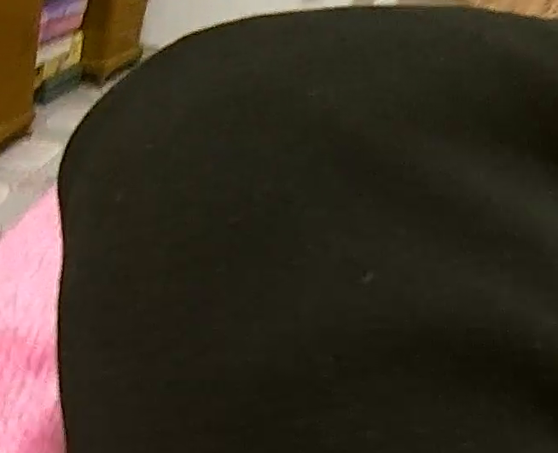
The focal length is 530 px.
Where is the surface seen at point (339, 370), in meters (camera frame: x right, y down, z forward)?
(0.008, 0.019, 0.065)

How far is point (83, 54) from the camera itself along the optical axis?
175.0 cm

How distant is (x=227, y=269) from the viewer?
7.4cm

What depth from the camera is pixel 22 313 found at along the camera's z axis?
0.649 ft

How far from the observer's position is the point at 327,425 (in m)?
0.063

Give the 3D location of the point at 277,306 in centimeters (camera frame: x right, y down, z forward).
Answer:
(0.0, 1.1, 7.0)

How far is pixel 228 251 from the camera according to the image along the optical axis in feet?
0.245

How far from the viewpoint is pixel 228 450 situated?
64 mm

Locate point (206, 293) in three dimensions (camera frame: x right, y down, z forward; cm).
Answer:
(-1.0, 0.9, 7.3)

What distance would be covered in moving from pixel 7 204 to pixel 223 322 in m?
1.274

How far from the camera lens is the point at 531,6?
5.333 ft

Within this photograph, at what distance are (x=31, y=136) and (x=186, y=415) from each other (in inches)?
62.65

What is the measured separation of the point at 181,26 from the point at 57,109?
0.653 m

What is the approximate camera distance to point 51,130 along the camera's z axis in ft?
4.860

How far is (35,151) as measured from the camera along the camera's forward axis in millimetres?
1370
